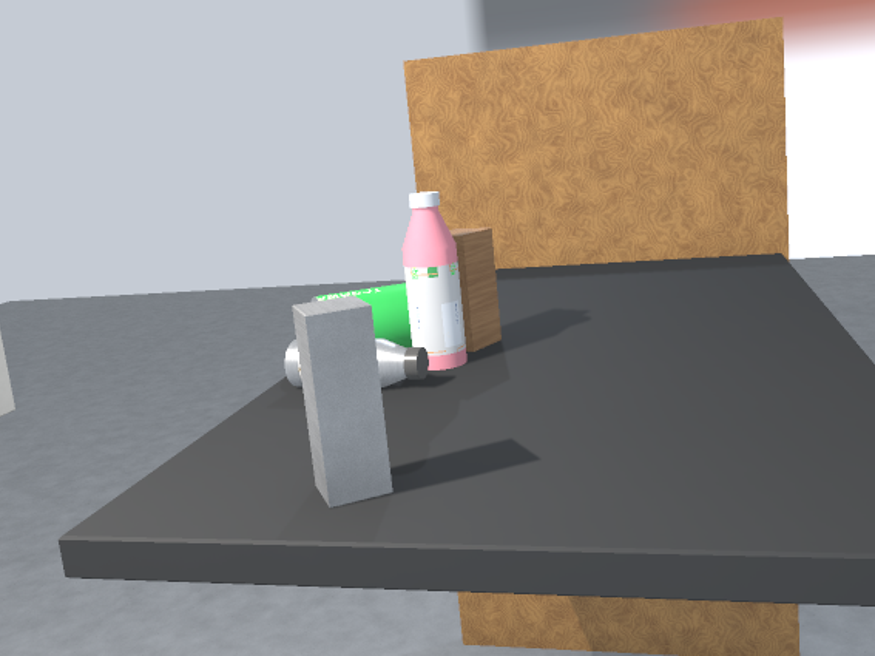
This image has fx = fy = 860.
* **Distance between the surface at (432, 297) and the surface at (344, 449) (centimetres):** 31.0
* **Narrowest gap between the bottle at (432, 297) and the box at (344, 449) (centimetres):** 25.6
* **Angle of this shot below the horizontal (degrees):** 13
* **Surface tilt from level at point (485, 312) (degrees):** 90
